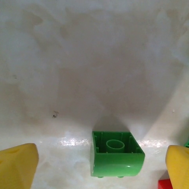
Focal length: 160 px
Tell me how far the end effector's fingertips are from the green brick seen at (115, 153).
1.0cm.

